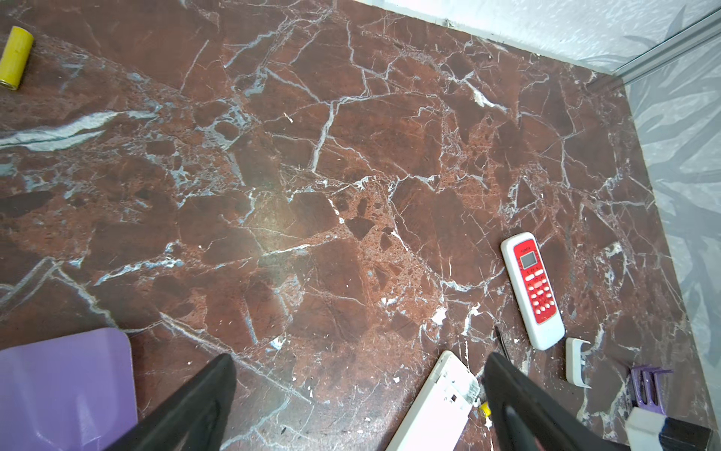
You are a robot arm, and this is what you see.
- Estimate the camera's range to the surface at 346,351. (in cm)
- Close to 24.1 centimetres.
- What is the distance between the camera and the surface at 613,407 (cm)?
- It's 36.0 centimetres away.
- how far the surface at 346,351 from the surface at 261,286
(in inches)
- About 3.8 inches, straight-line.
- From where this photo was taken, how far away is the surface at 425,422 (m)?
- About 0.239 metres.
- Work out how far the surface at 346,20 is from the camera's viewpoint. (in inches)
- The surface at 346,20 sits about 12.1 inches away.
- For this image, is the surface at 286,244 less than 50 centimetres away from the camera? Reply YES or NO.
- YES
